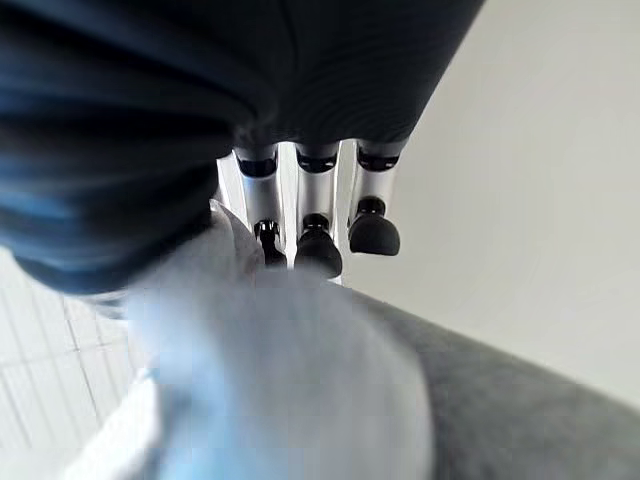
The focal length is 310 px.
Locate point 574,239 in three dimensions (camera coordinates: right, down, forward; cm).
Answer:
(37.9, -2.2, 44.5)

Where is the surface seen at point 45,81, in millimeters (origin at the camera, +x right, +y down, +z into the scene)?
(-35, -23, 42)

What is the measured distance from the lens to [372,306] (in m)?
0.083

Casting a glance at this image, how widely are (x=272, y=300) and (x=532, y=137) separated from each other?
0.546m

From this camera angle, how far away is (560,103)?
44.2 cm

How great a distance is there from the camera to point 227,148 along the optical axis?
2.74 inches

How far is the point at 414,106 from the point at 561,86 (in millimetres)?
522

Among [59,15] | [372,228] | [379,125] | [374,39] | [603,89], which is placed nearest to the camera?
[59,15]

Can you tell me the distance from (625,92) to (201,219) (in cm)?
58.3

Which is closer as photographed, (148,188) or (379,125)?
(148,188)

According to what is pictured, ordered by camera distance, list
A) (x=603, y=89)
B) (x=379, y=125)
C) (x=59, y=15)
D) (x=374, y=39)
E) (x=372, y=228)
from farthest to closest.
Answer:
(x=603, y=89) → (x=372, y=228) → (x=379, y=125) → (x=374, y=39) → (x=59, y=15)

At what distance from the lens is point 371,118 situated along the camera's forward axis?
88mm

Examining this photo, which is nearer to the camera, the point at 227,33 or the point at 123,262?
the point at 227,33

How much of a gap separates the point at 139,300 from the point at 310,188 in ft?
0.312

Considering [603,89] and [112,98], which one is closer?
[112,98]

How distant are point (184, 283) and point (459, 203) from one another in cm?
53.5

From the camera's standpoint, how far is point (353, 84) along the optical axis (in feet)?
0.239

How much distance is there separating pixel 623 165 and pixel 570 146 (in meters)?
0.066

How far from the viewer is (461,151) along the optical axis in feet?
1.690

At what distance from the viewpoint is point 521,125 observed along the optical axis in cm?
46.9

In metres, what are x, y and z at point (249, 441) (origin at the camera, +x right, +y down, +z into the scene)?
(-0.010, 0.033, 0.056)

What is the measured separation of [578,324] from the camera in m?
0.446

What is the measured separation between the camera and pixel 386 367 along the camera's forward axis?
2.60 inches
